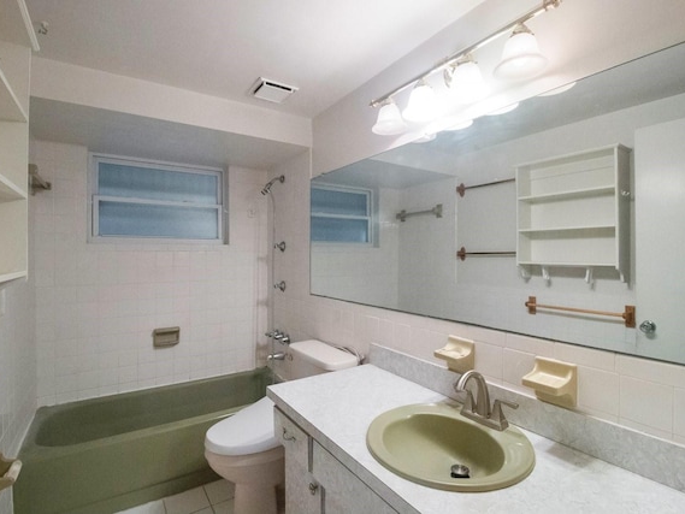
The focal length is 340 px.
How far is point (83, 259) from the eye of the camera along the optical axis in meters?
2.39

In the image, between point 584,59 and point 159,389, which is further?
point 159,389

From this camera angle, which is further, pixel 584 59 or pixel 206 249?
pixel 206 249

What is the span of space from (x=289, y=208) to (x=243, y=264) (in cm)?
69

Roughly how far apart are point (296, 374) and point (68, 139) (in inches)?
85.6

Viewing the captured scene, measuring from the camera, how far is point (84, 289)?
2.40 metres

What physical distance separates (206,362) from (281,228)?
125 centimetres

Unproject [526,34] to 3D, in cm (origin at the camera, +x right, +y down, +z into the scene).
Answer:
(57, -69, 103)

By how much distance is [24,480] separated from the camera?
1673 millimetres

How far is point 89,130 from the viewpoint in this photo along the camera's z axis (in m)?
2.07

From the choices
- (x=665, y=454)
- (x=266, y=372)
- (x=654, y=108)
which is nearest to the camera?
(x=665, y=454)

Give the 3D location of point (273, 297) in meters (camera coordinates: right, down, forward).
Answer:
(-0.58, 0.35, 2.91)

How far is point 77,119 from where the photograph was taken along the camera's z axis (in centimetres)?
190

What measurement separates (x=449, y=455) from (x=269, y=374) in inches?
80.2

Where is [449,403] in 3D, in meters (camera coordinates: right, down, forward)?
(0.40, 0.55, 1.24)

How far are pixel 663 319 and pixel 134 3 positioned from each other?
6.89 ft

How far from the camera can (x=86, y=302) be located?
2.40 meters

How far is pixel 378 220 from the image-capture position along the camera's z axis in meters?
2.15

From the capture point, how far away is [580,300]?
3.80 feet

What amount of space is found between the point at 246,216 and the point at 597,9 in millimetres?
2554

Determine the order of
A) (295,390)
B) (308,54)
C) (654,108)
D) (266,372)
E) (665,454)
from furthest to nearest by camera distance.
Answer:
(266,372)
(308,54)
(295,390)
(654,108)
(665,454)

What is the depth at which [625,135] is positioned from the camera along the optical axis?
1053 millimetres
